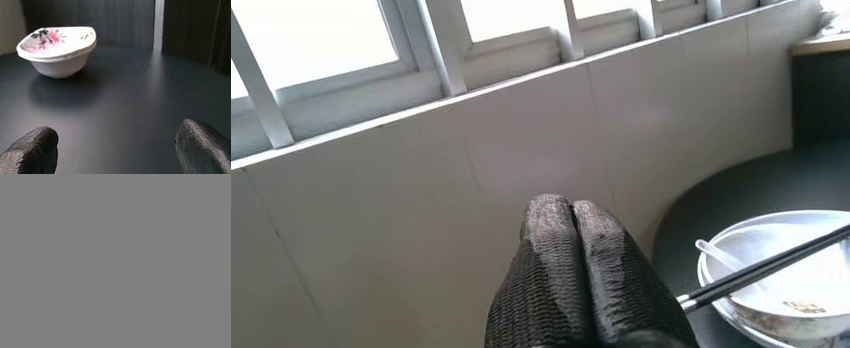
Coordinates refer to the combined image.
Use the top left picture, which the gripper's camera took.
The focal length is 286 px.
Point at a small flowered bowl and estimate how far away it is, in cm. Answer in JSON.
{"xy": [56, 47], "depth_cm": 53.7}
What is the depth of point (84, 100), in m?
0.410
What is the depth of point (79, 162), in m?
0.303
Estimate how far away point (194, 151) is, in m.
0.088
